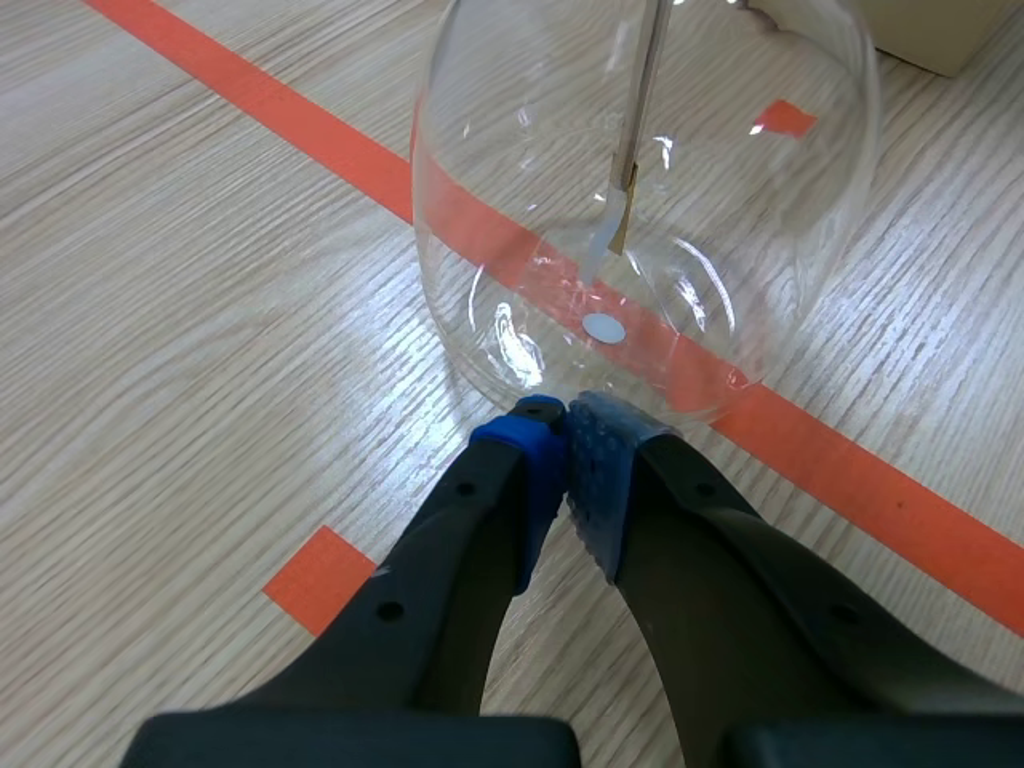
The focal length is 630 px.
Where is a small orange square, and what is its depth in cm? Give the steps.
Location: (322, 576)
Opposite edges: (290, 613), (349, 544)
Span in pixels = √((349 - 290)² + (613 - 544)²) = 91 px
Real span ≈ 1.9 cm
Distance = focal length · real span / span in pixels = 630 · 1.9 / 91 = 13.2 cm
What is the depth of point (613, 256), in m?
0.188
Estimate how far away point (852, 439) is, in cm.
15.6
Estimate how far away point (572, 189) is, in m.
0.202
